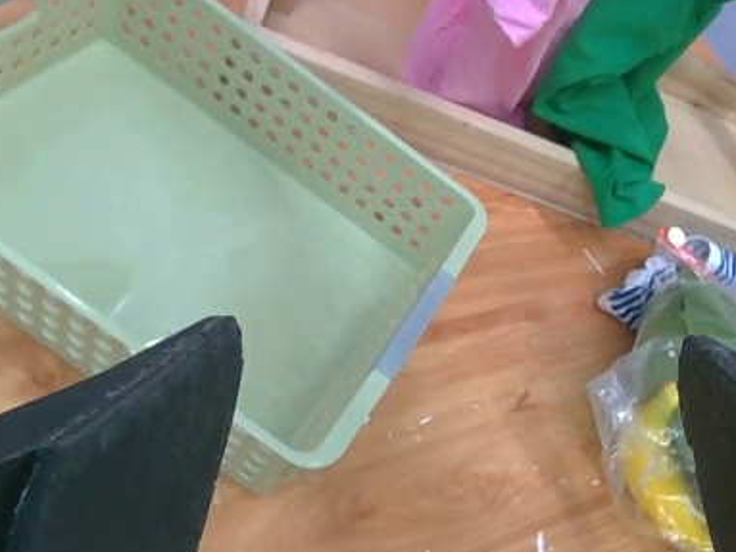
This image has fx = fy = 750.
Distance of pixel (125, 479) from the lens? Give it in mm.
Maybe 105 millimeters.
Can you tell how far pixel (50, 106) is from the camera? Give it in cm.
48.6 centimeters or so.
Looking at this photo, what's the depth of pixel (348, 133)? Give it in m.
0.477 meters.
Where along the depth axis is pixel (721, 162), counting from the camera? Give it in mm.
Roughly 736 millimeters.
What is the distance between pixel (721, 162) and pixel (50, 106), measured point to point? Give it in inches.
Looks like 24.2 inches.
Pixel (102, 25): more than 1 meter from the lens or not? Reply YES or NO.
NO
